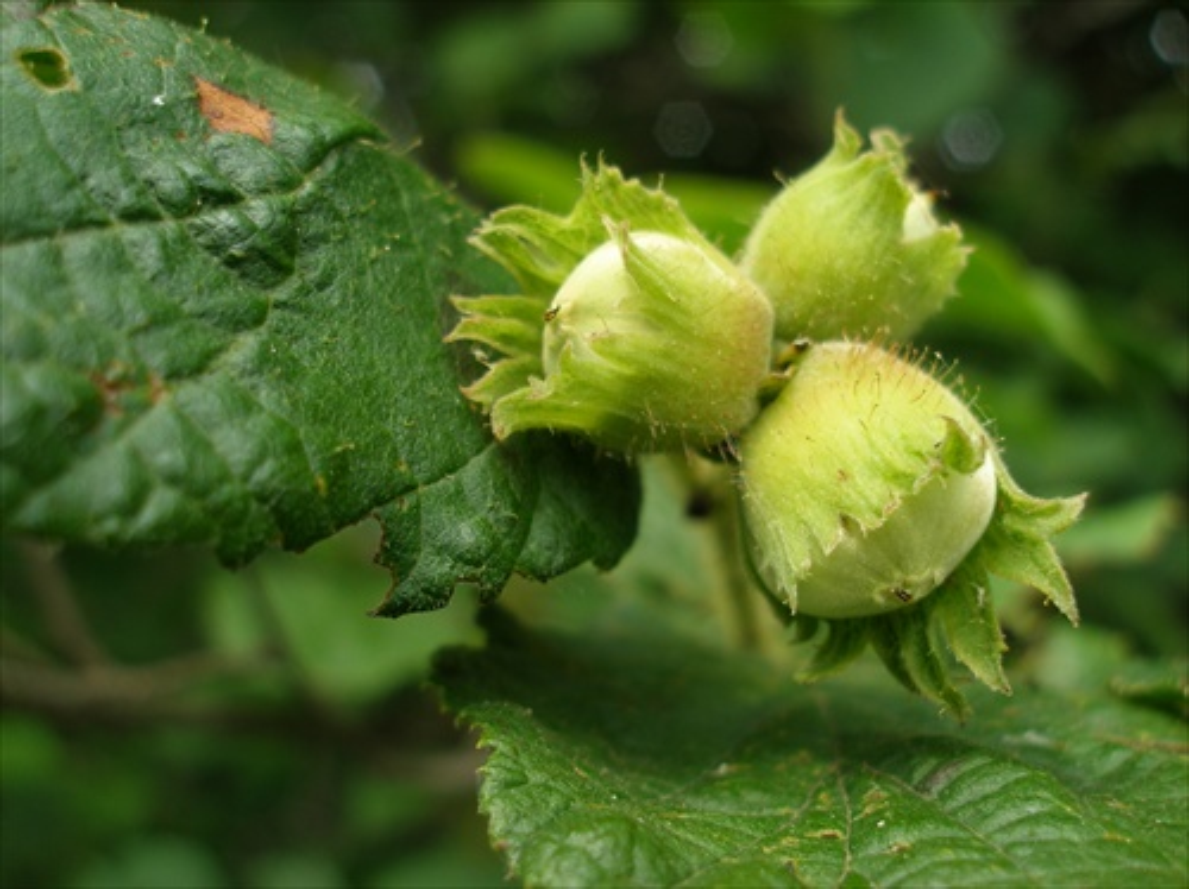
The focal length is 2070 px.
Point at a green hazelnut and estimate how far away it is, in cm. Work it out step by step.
Position in the image: (619, 326)
Edges: (479, 241), (764, 379)
Span in pixels = √((764 - 479)² + (379 - 241)²) = 317 px
Physical span ≈ 2.4 cm
Depth = focal length · physical span / span in pixels = 2070 · 2.4 / 317 = 15.7 cm
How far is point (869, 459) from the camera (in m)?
0.15
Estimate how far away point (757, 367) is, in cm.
16.0
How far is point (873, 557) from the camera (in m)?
0.15
